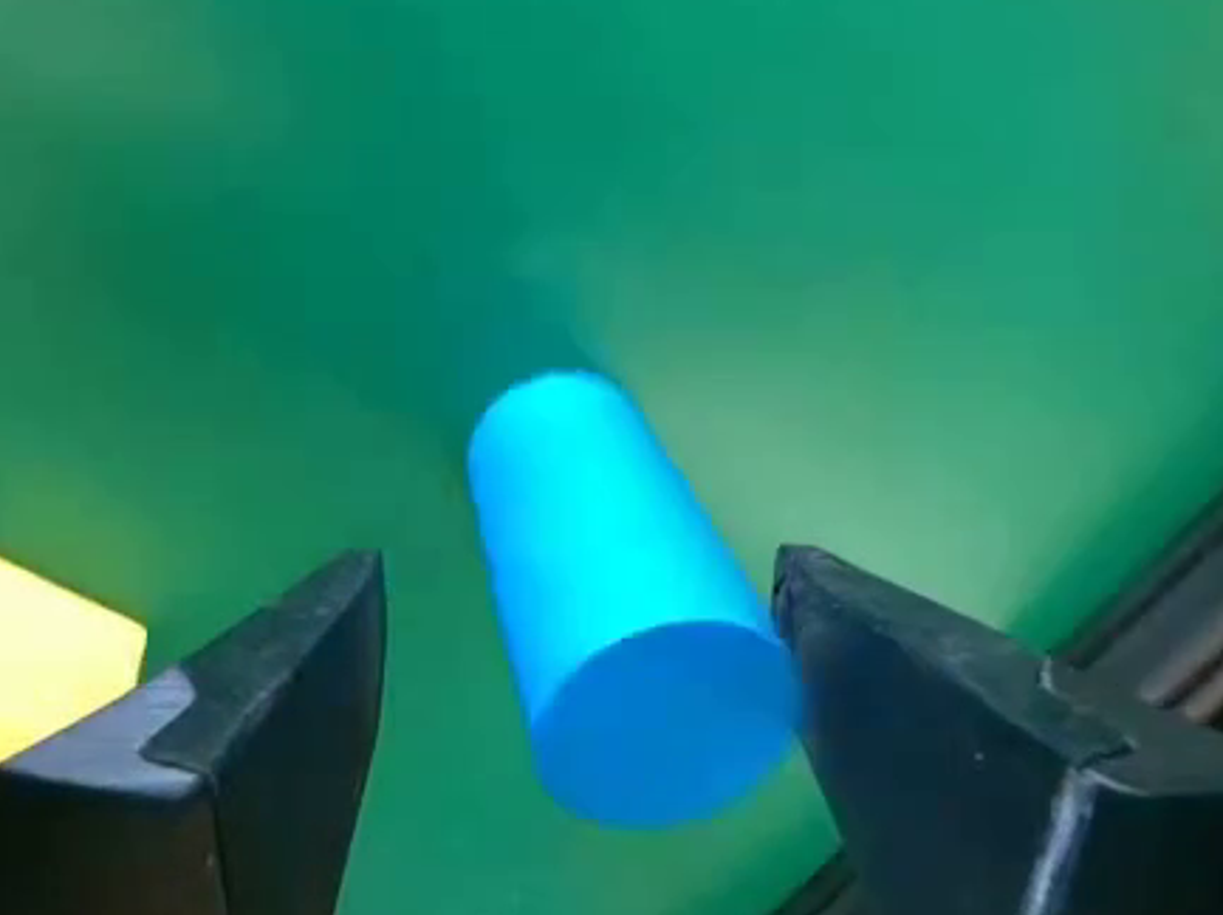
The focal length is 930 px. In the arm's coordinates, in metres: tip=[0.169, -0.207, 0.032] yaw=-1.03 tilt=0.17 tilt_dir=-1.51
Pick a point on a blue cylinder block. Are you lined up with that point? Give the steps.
Blue cylinder block: at (605, 594)
Where the gripper would land: (593, 587)
Error right in the image ≈ -0.002 m
Error up in the image ≈ 0.008 m
Image right, in the arm's axes = (cos(yaw), sin(yaw)) = (cos(-1.03), sin(-1.03)) = (0.515, -0.857)
Image up, in the arm's axes = (-sin(yaw), cos(yaw)) = (0.857, 0.515)
Move = error right × image right + error up × image up = -0.002 × (0.515, -0.857) + 0.008 × (0.857, 0.515) = (0.006, 0.006) m
Target = tip + move = (0.169, -0.207) + (0.006, 0.006) = (0.175, -0.201) m
Distance to move = √(0.006² + 0.006²) = 0.008 m
Lined up (within 0.02 m)? 0.008 < 0.02, so yes
